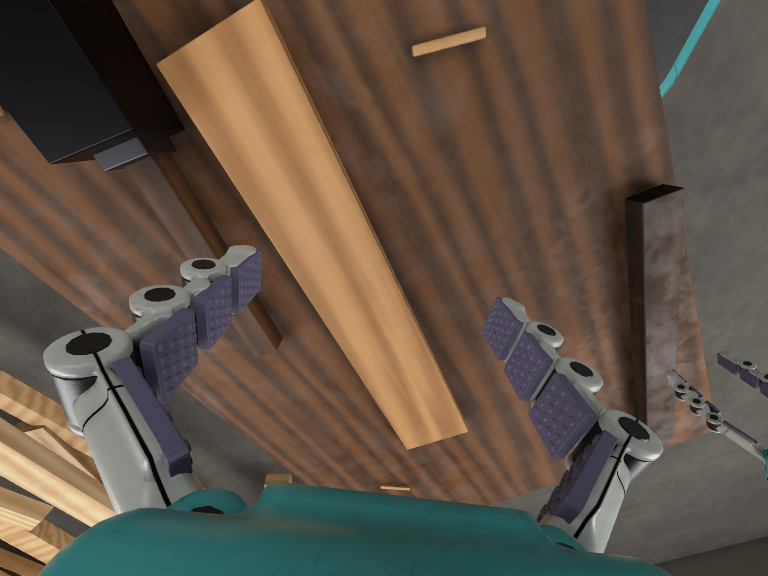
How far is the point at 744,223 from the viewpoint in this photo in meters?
0.857

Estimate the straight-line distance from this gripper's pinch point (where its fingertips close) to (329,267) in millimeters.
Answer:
281

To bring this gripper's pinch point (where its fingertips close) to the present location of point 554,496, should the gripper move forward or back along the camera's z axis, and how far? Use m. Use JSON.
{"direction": "back", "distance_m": 0.077}

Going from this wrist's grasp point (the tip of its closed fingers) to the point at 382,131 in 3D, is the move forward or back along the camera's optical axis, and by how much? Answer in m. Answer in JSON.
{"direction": "forward", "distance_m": 0.217}

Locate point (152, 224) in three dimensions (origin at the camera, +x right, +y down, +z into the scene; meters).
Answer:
(-0.325, -0.089, 0.416)

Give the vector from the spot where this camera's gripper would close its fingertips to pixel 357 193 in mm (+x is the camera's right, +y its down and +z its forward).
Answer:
(-34, -130, 251)

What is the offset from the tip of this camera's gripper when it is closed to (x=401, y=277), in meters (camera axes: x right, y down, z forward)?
(0.029, -0.019, 0.309)

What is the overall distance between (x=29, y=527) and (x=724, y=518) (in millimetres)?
3246

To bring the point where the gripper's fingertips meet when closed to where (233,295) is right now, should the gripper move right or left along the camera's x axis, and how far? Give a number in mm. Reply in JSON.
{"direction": "left", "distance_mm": 60}

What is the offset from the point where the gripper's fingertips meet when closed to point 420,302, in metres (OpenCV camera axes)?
(0.061, 0.021, 0.329)

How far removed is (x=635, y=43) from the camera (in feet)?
1.084

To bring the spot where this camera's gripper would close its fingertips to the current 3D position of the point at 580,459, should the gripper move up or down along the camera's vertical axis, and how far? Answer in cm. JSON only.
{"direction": "down", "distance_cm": 4.3}

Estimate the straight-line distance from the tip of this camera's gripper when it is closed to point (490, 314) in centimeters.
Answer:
5.8

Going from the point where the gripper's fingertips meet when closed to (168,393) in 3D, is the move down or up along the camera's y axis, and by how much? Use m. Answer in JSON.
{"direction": "down", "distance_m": 0.028}

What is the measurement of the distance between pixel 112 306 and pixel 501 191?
24.40 inches

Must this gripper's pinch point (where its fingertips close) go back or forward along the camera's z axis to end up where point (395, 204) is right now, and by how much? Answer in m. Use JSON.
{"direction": "forward", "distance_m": 0.258}

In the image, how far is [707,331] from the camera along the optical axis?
1.032 metres

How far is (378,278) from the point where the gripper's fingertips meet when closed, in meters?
0.279

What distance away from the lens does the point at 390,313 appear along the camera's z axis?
455 mm

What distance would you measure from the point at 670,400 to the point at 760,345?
976 mm
